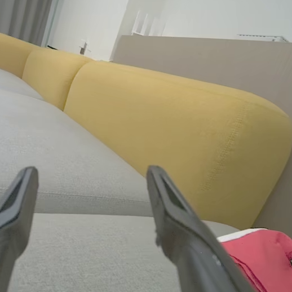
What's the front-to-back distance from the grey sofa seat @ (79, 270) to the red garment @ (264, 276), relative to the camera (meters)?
0.117 m.
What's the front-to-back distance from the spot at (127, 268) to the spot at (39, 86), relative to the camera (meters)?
1.621 m.
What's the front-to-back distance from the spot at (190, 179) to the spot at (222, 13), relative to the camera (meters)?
0.823 m.
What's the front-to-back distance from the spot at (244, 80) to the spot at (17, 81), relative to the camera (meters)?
0.781 m.
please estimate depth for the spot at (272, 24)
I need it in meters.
1.410 m.
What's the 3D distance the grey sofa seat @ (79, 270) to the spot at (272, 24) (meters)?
1.470 m.
